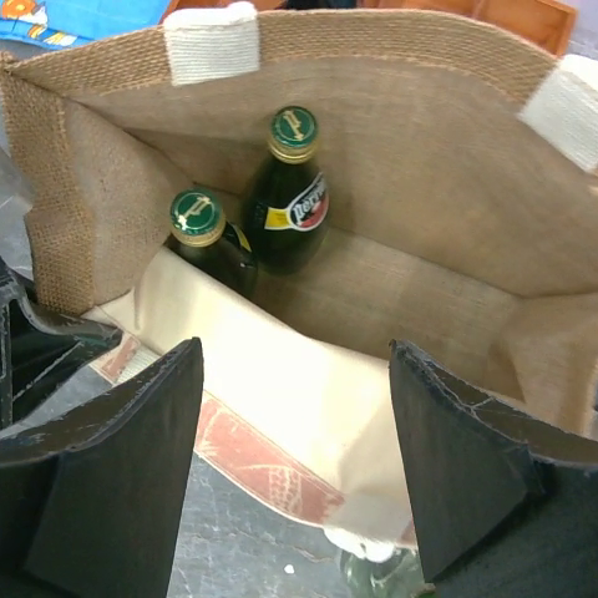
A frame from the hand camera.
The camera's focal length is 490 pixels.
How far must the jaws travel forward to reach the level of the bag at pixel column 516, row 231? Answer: 14.6 centimetres
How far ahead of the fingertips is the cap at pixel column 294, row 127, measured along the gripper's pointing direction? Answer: 14.7 centimetres
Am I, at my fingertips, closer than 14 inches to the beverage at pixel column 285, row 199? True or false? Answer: true
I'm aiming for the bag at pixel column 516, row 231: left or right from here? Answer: right
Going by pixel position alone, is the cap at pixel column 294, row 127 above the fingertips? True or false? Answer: true
